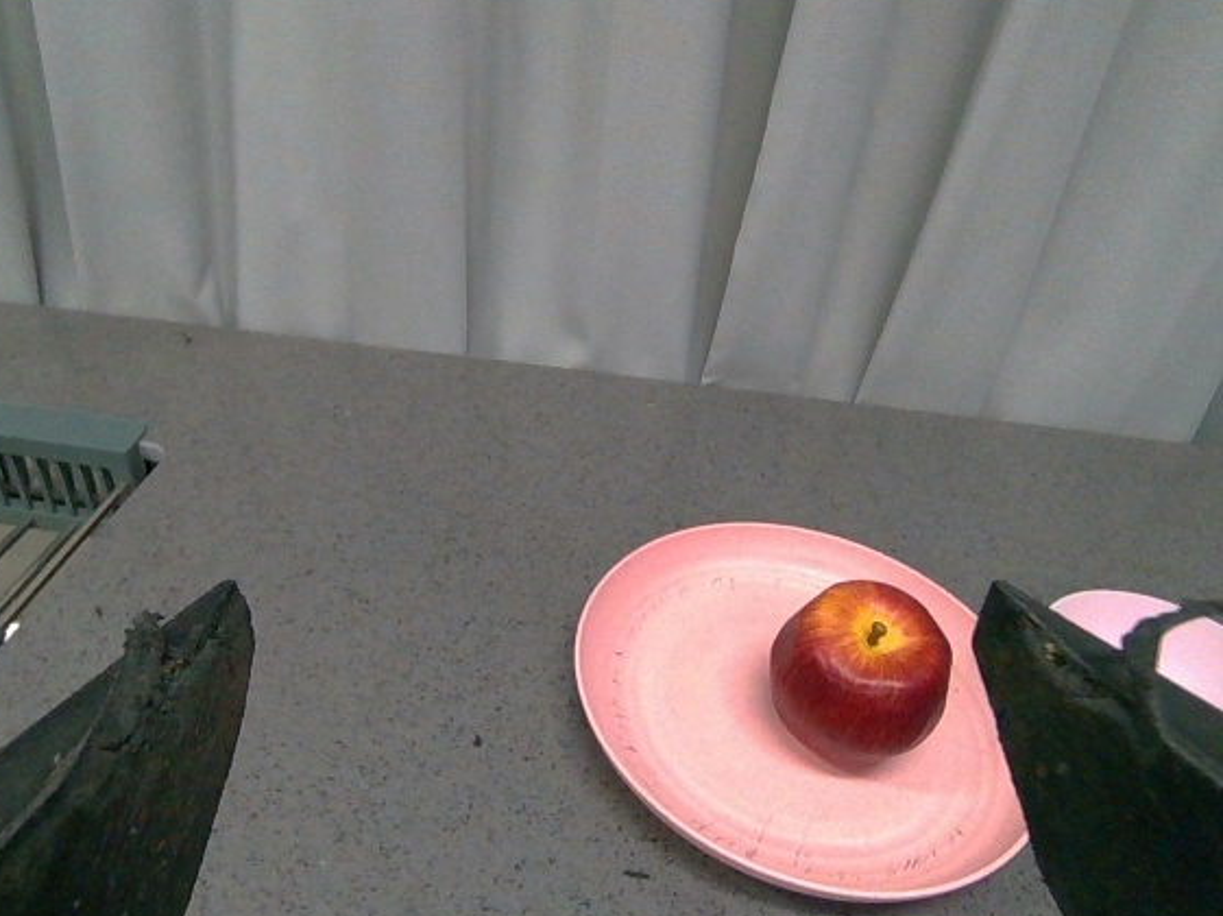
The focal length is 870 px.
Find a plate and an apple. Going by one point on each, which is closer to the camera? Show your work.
Plate: pixel (683, 618), depth ≈ 48.9 cm
Apple: pixel (862, 657), depth ≈ 37.9 cm
Depths: 37.9 < 48.9
Closer: apple
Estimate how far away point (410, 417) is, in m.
0.664
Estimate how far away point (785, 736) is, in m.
0.426
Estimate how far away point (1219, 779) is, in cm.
6.8
